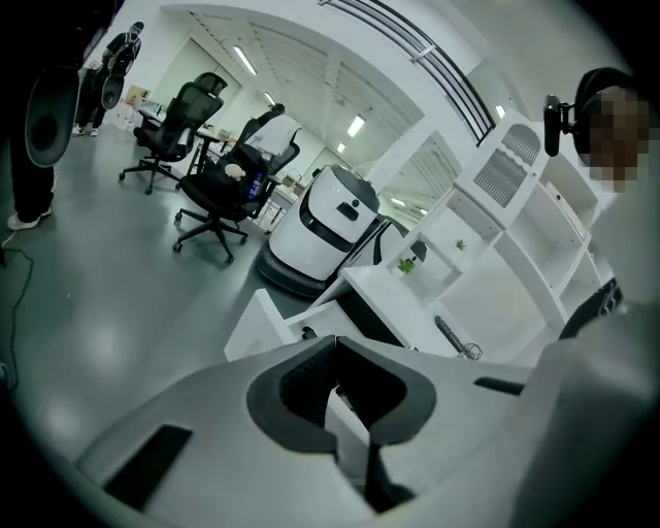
Tell me if pixel (335, 230) is nearer to the camera than 200 centimeters. Yep
Pixel (199, 275) is how far from the camera? 80 centimeters
Depth estimate for pixel (261, 132), please. 94 centimeters
How far is pixel (291, 338) from where the picture was taken? 17 centimeters
